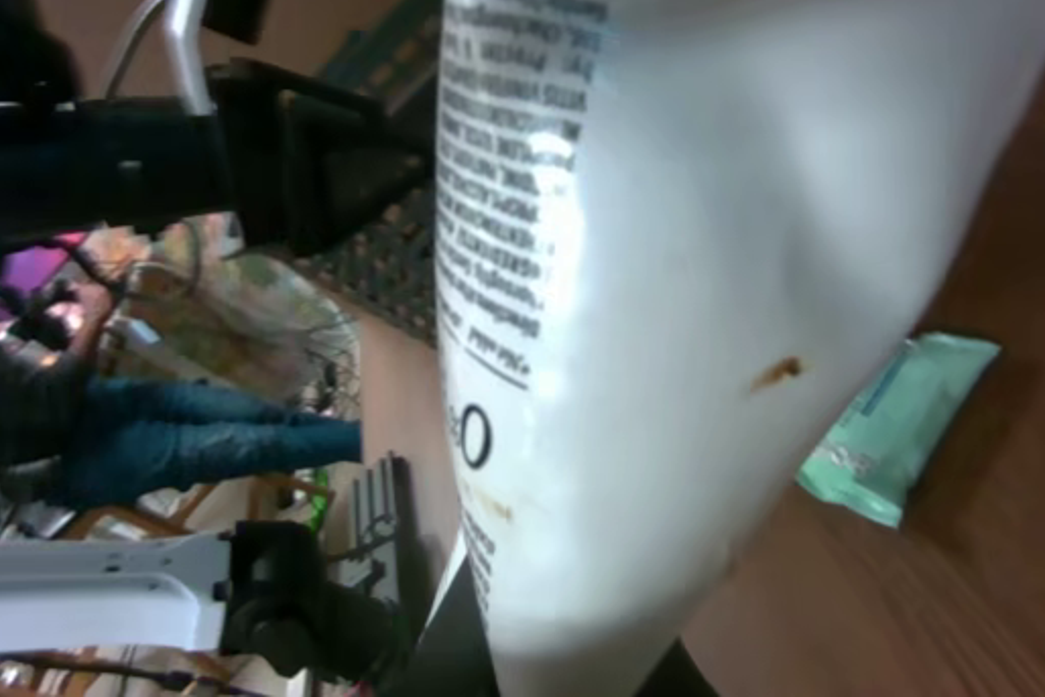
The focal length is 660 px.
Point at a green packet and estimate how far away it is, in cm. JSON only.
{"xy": [861, 472], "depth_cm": 37.0}
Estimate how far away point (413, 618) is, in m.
0.544
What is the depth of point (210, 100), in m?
0.299
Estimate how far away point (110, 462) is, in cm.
163.7
